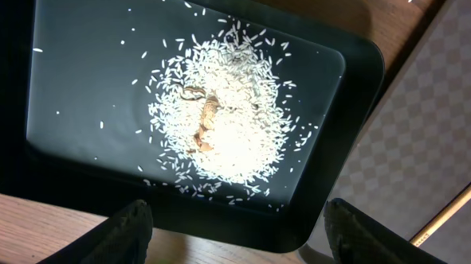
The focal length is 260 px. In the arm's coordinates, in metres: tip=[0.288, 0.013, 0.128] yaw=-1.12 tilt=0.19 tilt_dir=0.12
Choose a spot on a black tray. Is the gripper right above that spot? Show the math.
Black tray: at (44, 168)
Going straight down, the gripper lands at: (226, 119)
Gap right in the picture ≈ -0.162 m
Gap up in the picture ≈ -0.046 m
Picture right, in the arm's axes = (cos(yaw), sin(yaw)) = (cos(-1.12), sin(-1.12)) = (0.436, -0.900)
Picture up, in the arm's axes = (-sin(yaw), cos(yaw)) = (0.900, 0.436)
Move = gap right × picture right + gap up × picture up = -0.162 × (0.436, -0.900) + (-0.046) × (0.900, 0.436) = (-0.112, 0.126) m
Goal = tip + move = (0.288, 0.013) + (-0.112, 0.126) = (0.176, 0.139) m
Distance to move = √((-0.112)² + 0.126²) = 0.169 m
Lined up (within 0.02 m)? 0.169 ≥ 0.02, so no
